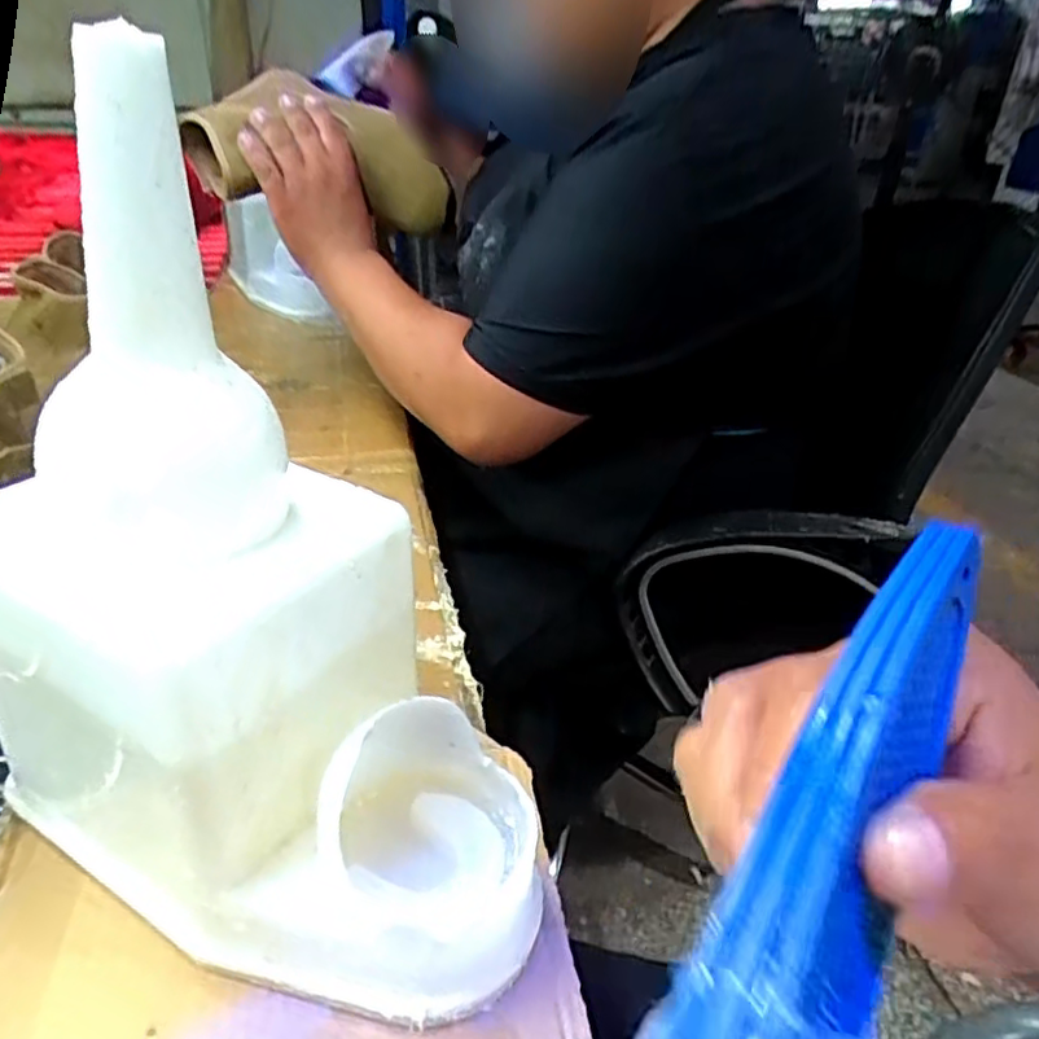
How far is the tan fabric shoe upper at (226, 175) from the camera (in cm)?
71.8
